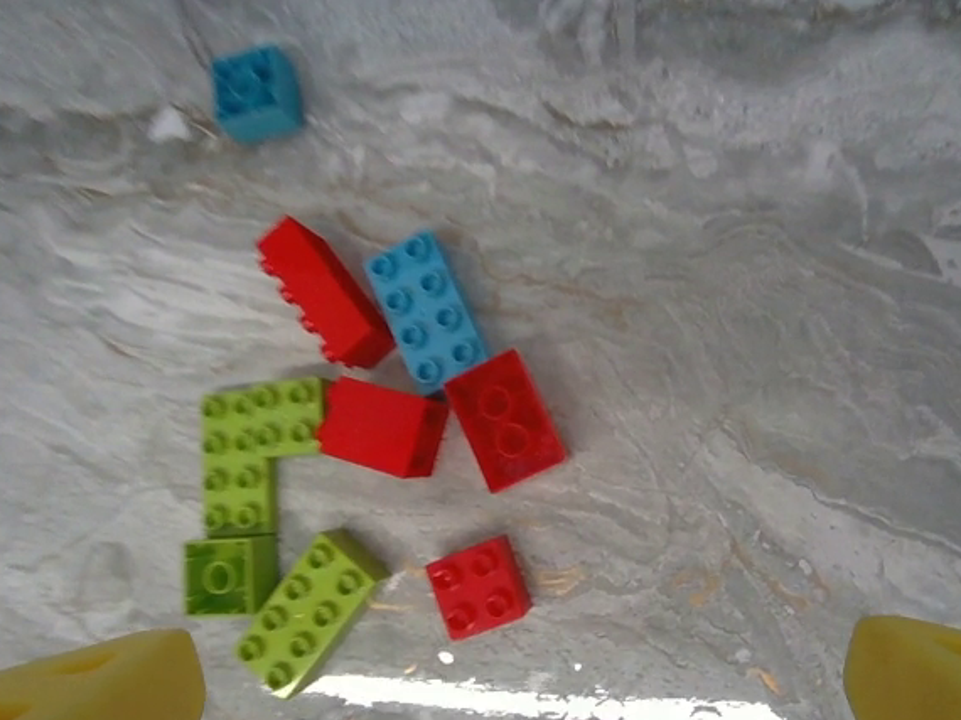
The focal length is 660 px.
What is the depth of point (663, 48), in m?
0.28
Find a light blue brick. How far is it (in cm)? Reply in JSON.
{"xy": [422, 302], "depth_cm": 26.8}
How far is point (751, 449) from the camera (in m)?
0.26
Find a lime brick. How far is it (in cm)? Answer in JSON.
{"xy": [309, 614], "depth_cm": 26.5}
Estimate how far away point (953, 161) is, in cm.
25.1
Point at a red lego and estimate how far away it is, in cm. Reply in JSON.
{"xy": [339, 312], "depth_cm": 26.1}
